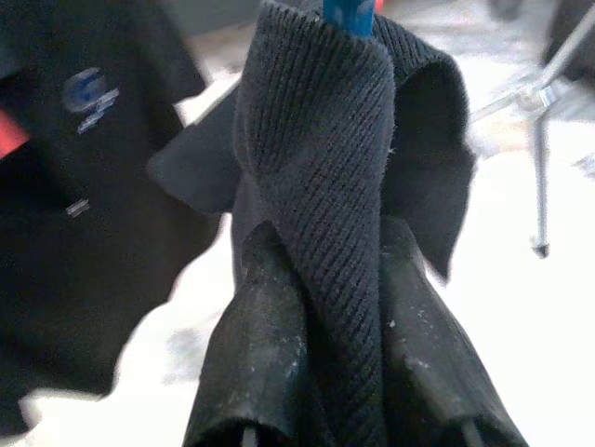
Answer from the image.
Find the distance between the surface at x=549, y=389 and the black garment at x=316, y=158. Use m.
0.862 meters.
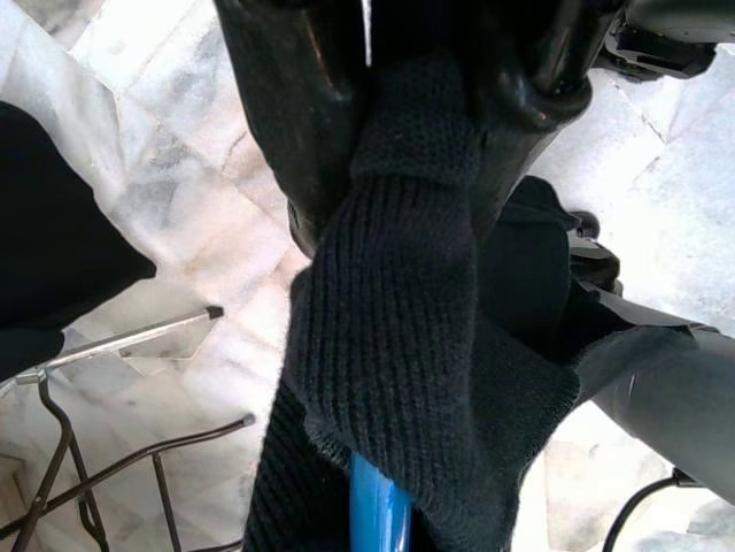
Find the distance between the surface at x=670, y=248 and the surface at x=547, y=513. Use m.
0.632 meters.
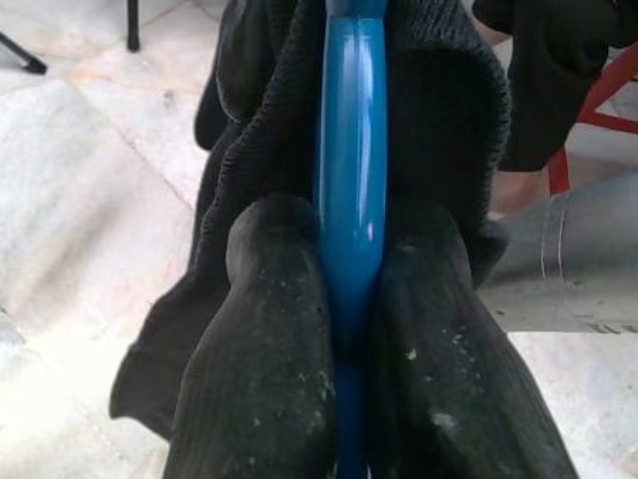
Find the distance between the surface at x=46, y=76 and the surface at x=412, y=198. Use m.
1.059 meters.
